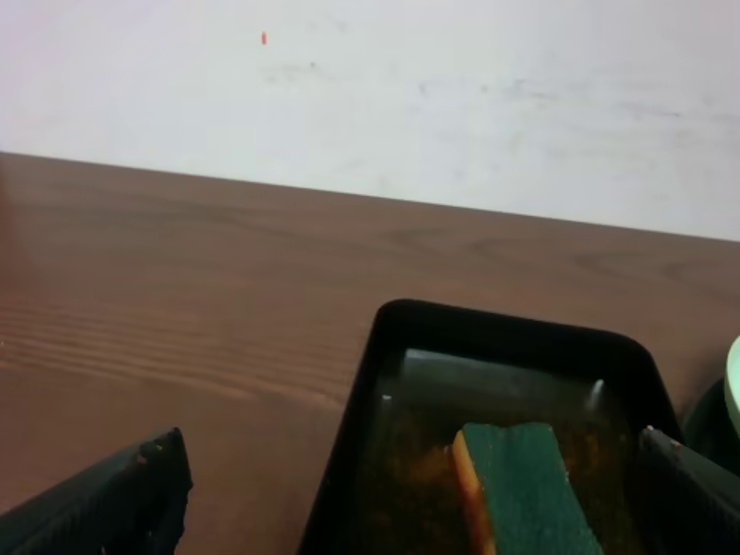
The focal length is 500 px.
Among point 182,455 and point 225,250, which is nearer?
point 182,455

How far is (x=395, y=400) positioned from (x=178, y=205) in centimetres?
36.4

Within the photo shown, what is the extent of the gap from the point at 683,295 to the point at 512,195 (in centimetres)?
21.5

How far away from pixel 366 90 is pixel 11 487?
0.451 metres

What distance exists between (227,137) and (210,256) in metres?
0.193

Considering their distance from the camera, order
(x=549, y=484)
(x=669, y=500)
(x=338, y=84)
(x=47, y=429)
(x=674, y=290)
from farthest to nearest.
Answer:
(x=338, y=84), (x=674, y=290), (x=47, y=429), (x=549, y=484), (x=669, y=500)

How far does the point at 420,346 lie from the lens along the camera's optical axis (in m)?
0.366

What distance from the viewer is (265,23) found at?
20.60 inches

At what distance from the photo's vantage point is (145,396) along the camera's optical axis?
0.324 meters

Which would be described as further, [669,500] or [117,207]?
[117,207]

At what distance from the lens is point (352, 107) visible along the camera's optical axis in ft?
1.820

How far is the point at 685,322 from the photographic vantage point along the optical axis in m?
0.423

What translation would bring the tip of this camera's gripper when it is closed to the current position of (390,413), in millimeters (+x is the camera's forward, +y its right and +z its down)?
(223, 7, 53)

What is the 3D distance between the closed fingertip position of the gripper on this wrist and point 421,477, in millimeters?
200

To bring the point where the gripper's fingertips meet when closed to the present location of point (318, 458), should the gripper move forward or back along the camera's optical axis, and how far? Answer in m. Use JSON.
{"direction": "forward", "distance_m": 0.195}

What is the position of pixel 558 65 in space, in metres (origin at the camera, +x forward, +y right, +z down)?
(0.496, 0.193, -0.216)

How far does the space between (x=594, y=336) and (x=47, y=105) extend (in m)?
0.657

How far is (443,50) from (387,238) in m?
0.200

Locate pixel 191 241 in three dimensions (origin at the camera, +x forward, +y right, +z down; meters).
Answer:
(0.500, -0.172, -0.035)

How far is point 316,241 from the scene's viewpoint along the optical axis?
1.689 feet

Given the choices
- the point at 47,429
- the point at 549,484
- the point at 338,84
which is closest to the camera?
the point at 549,484

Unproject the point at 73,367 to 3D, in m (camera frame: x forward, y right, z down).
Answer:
(0.344, -0.195, 0.060)

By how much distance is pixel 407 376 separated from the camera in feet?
1.139

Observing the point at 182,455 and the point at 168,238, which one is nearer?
the point at 182,455

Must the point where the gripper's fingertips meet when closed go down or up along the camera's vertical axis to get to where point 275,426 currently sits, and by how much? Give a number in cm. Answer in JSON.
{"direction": "down", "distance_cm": 5.6}

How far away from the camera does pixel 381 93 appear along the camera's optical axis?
1.773 ft

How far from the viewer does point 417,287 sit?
450 mm
